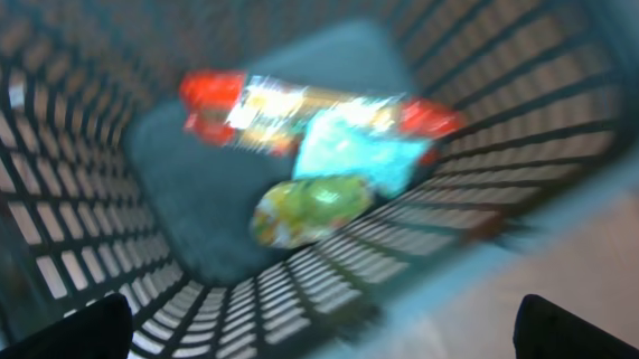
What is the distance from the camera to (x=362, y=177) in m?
0.427

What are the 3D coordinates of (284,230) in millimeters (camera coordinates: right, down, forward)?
(-40, 59, 415)

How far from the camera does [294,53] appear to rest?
1.503ft

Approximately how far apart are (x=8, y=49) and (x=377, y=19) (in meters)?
0.368

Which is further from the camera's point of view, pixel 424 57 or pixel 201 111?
pixel 424 57

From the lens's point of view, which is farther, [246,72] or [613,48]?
[246,72]

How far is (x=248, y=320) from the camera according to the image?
11.05 inches

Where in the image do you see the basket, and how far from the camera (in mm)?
[59,253], 231 mm

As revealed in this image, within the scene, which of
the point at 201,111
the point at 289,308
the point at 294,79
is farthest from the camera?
the point at 294,79

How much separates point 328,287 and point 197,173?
9.34 inches

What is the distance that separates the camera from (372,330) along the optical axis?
0.201m

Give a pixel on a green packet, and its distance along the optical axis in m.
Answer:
[310,202], 0.413 m

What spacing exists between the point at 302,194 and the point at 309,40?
0.194 meters

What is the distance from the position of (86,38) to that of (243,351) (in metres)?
0.270

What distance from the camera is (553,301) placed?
511 mm

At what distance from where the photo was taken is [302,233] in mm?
416

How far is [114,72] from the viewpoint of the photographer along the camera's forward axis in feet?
1.111

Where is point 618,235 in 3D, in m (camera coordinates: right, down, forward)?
(0.448, 0.084, 0.540)

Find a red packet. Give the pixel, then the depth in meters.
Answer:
(294,101), 0.410 meters

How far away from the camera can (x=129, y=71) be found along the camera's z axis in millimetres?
349

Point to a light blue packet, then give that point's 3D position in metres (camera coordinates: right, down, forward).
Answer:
[355, 152], at (0.042, -0.031, 0.426)
